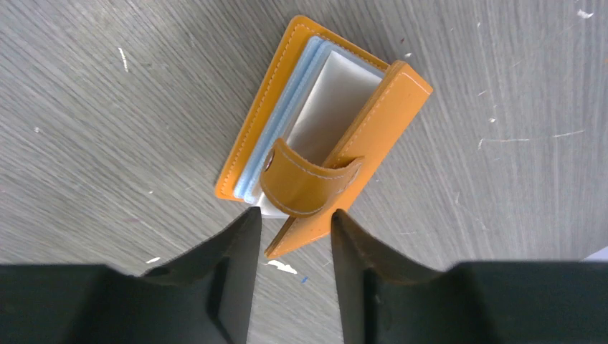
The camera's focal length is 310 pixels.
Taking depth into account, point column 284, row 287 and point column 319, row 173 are 16.5cm apart.
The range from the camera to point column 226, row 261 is 8.1cm.
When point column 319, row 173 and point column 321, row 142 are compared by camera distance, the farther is point column 321, row 142.
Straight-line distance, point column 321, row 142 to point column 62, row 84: 11.3cm.
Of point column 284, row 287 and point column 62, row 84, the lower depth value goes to point column 62, row 84.
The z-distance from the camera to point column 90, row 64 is 12.8cm.
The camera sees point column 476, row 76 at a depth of 18.2cm.
